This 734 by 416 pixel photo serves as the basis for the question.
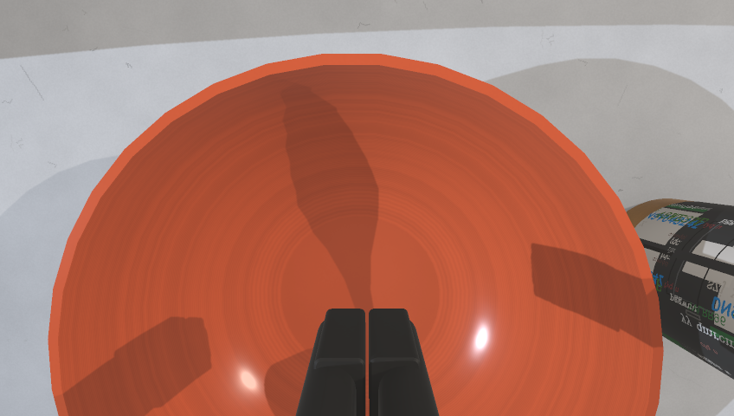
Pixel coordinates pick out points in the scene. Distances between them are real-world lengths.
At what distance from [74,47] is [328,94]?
13.3cm

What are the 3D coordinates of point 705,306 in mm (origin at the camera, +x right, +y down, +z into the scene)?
(104, 30, 128)

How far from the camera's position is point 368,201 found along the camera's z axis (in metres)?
0.183

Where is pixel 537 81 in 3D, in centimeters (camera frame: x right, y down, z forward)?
(7.4, -5.5, 18.2)

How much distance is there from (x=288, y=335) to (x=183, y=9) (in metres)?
0.153

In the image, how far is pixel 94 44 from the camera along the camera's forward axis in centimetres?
18.5

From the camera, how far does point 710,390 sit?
0.195 meters

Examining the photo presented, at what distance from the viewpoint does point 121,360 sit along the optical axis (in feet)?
0.479

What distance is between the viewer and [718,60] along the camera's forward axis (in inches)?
7.05

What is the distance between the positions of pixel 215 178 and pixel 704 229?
0.564ft

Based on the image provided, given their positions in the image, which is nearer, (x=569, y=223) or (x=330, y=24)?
(x=569, y=223)

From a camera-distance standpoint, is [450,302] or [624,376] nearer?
[624,376]

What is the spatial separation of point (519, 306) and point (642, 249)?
0.062 metres

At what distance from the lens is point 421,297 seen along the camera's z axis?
0.621ft

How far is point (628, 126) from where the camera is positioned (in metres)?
0.183

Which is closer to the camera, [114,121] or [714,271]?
[714,271]

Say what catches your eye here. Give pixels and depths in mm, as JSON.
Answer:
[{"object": "bowl", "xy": [353, 224], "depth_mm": 186}]

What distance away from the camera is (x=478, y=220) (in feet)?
0.561
